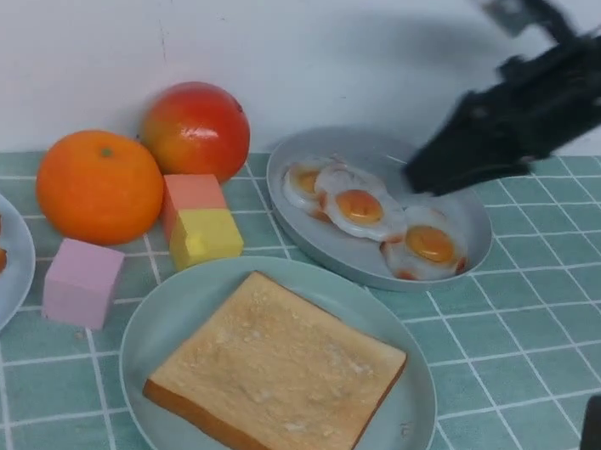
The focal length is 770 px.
What's the distance to the spot at (536, 101) from the camera position?
Answer: 46.2 centimeters.
quick q: the spot at (267, 304) under 73 centimeters from the cam? (Y/N)
Answer: Y.
Estimate how far from the lens the spot at (201, 116) is.
Answer: 53.4 centimeters.
Tell me the distance from the camera to the spot at (370, 343).
Answer: 47.0 centimeters.
closest to cam between the spot at (103, 305) and the spot at (303, 42)?
Answer: The spot at (103, 305).
